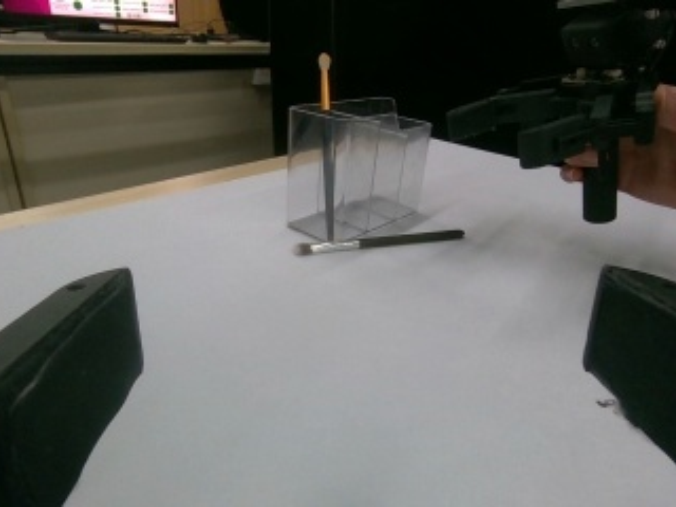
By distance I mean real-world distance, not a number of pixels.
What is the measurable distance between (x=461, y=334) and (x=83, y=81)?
4.905 ft

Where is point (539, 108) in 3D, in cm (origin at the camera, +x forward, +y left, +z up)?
(34.8, -15.0, 10.8)

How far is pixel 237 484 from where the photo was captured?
0.174 meters

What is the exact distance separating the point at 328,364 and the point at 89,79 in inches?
58.66

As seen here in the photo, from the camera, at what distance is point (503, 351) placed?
26.5 centimetres

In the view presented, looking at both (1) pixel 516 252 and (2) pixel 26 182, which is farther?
(2) pixel 26 182

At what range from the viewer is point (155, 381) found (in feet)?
0.716

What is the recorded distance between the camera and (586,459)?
0.202 meters

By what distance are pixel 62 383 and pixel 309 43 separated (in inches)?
62.15

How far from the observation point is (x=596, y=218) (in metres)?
0.362

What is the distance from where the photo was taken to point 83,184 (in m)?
1.466

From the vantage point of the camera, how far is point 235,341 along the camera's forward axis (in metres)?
0.251

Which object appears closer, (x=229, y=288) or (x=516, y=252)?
(x=229, y=288)

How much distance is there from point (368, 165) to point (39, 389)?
32.3 centimetres

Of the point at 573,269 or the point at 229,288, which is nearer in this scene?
the point at 229,288

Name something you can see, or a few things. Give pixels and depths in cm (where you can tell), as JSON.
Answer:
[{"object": "clear organizer", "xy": [355, 172]}, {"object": "orange-handled brush", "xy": [328, 127], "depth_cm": 33.4}, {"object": "black brush", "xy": [381, 241], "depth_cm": 37.4}]

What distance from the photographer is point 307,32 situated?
1.462 metres

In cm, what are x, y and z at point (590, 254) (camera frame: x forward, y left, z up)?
(39.6, -21.3, -0.1)
